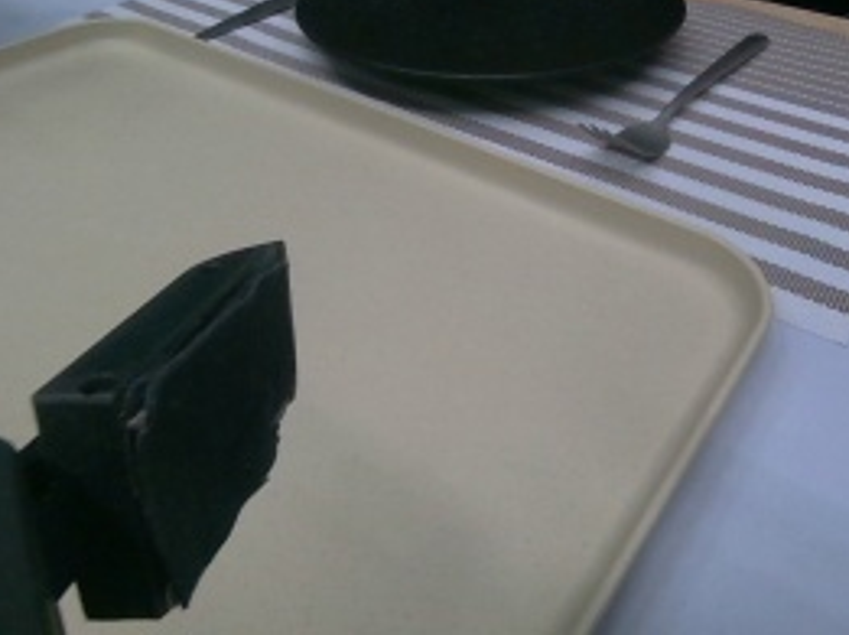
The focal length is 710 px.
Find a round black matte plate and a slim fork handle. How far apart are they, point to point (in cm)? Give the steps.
Round black matte plate: at (466, 8), depth ≈ 40.8 cm
Slim fork handle: at (749, 47), depth ≈ 38.2 cm
Gap across the image ≈ 15.8 cm
Depth gap = 40.8 - 38.2 = 2.6 cm
Total distance = sqrt(gap across the image^2 + depth gap^2) = sqrt(15.8^2 + 2.6^2) = 16.0 cm
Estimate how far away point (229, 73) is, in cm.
34.2
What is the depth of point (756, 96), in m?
0.345
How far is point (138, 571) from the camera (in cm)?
6.4
